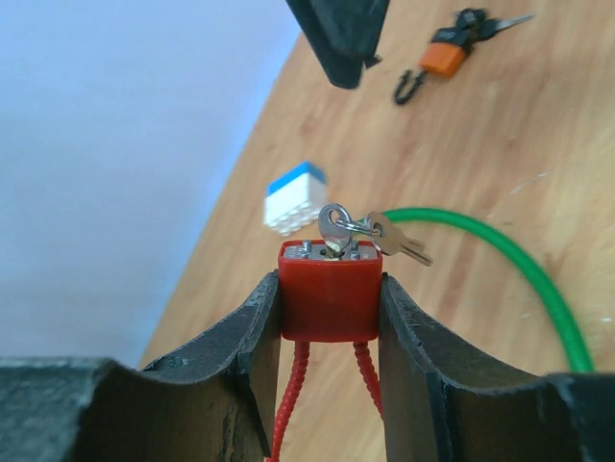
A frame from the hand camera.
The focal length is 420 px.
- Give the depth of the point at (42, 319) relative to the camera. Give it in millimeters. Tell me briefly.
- 559 millimeters from the camera.
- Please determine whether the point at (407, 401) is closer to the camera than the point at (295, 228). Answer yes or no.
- yes
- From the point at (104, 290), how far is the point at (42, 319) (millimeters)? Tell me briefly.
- Somewhere around 78 millimeters.
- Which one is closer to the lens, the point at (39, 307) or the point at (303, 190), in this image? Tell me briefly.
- I'd say the point at (303, 190).
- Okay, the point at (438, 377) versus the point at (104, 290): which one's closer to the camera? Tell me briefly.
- The point at (438, 377) is in front.
